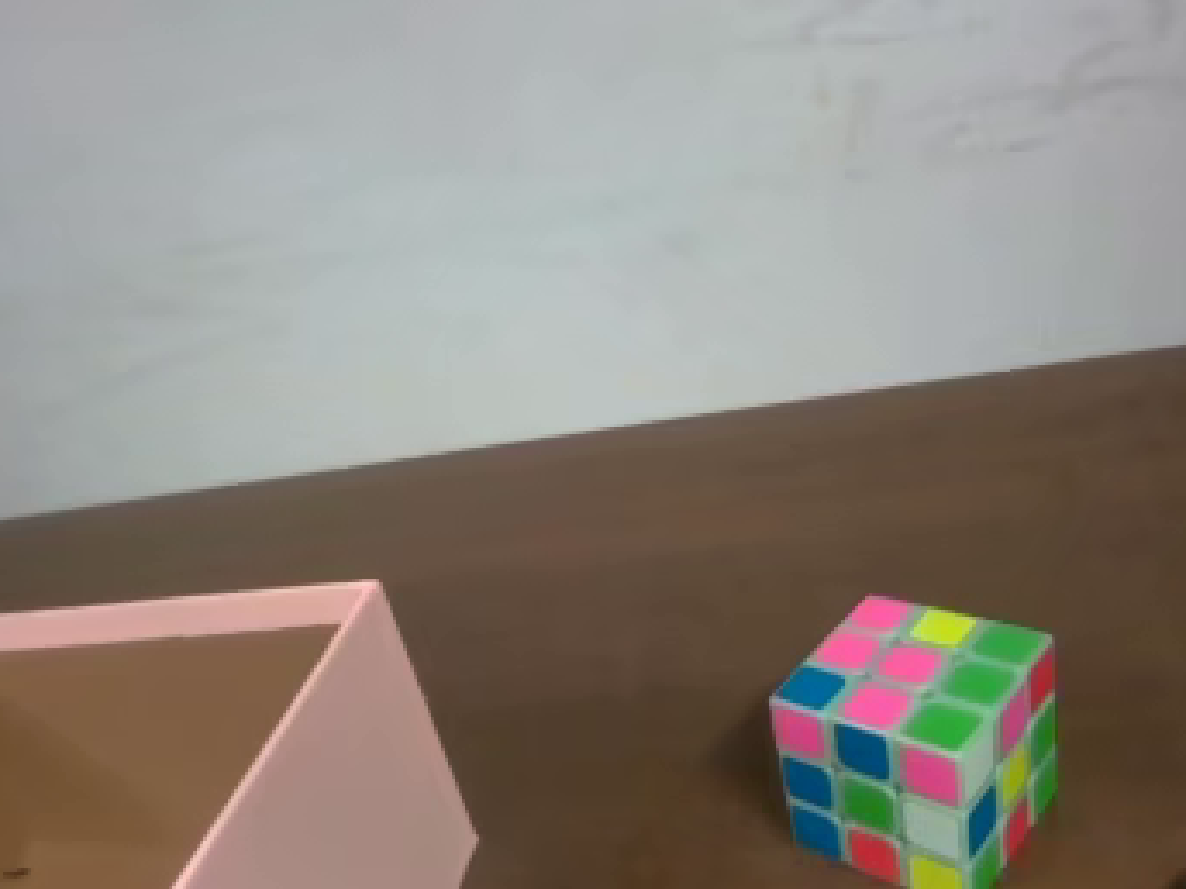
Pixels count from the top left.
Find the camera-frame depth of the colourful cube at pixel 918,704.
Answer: Somewhere near 28.8 centimetres.
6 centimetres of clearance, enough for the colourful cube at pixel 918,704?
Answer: no
